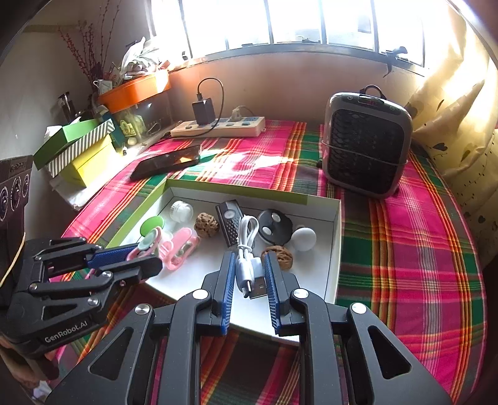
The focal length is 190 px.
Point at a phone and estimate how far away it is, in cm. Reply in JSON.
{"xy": [175, 160], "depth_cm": 36.0}
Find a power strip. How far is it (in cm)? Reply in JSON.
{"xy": [249, 127], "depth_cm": 40.2}
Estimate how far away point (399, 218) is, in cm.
19.9
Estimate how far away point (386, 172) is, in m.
0.19
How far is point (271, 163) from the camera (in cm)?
32.2
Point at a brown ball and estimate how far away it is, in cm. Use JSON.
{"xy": [206, 226], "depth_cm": 20.2}
